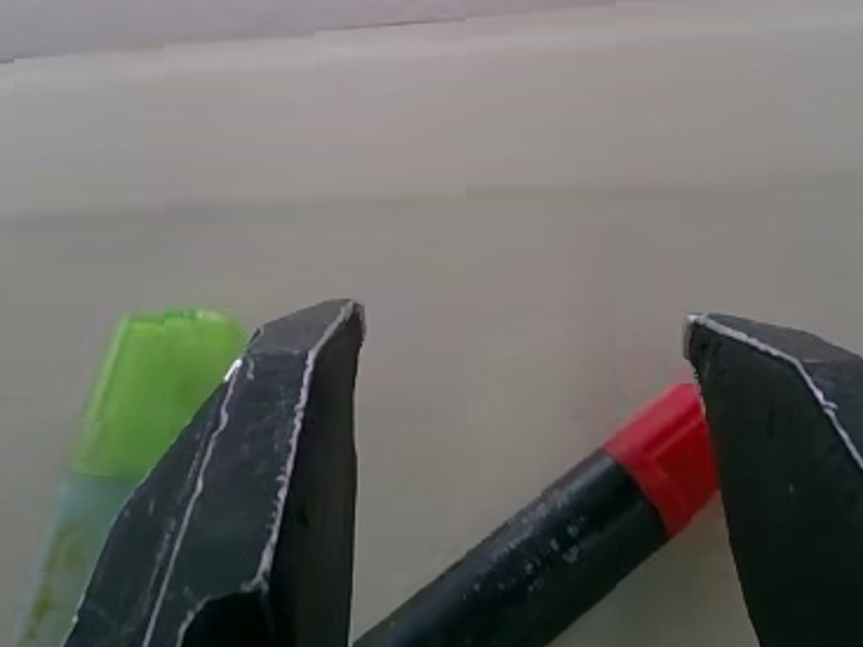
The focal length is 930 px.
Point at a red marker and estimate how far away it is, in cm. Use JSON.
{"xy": [490, 615], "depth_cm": 11.8}
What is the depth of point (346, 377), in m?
0.09
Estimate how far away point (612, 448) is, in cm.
12.8
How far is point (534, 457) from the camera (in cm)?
13.2
